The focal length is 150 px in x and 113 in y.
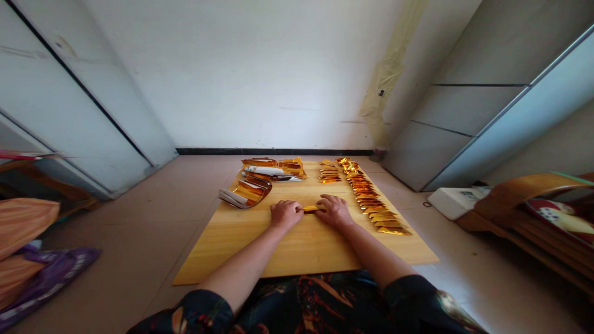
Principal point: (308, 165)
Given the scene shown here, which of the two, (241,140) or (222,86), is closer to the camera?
(222,86)

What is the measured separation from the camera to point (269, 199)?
1.698ft

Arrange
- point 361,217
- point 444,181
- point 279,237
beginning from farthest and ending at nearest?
point 444,181 → point 361,217 → point 279,237

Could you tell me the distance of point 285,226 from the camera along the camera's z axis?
36.6cm

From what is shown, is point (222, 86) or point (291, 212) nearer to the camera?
point (291, 212)

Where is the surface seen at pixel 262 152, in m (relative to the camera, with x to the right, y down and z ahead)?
(-0.581, -0.211, 1.835)

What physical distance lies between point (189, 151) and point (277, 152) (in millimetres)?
1046

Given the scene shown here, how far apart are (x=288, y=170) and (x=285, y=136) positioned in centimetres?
115.3

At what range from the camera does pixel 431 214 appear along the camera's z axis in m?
1.17

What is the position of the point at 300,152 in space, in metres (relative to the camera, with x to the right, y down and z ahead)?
(-0.104, -0.226, 1.996)

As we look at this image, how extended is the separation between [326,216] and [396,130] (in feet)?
5.56

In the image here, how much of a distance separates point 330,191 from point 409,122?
1474mm

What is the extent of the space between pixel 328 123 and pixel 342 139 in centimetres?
34.6

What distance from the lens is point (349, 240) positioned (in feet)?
1.17

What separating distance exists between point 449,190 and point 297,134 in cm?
155.8

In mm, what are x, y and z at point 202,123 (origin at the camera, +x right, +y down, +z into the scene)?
(-1066, -553, 1475)

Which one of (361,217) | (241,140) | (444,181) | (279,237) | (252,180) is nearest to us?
(279,237)

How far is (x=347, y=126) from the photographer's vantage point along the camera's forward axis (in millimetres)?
1754

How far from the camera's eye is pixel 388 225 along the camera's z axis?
1.448 feet

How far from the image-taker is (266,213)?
465 mm

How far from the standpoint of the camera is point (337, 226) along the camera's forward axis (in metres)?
0.39

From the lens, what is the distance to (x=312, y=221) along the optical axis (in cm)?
44.3
